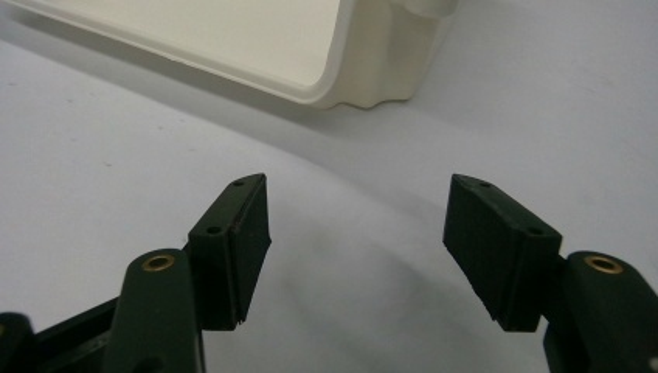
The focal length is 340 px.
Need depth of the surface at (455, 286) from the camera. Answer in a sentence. Judging by eye, the surface at (455, 286) is 11.3cm from the camera.
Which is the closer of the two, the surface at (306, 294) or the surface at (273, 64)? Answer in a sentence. Between the surface at (273, 64) and the surface at (306, 294), the nearer to the camera turns out to be the surface at (306, 294).
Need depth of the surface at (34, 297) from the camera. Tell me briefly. The surface at (34, 297) is at a depth of 10.8cm.
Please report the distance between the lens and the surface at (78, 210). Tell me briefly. The surface at (78, 210) sits 12.7cm from the camera.
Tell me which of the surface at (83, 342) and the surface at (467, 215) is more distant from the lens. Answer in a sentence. Between the surface at (83, 342) and the surface at (467, 215), the more distant from the lens is the surface at (467, 215).
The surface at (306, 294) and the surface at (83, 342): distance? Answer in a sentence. Measured in 3D, the distance from the surface at (306, 294) to the surface at (83, 342) is 6.3cm.
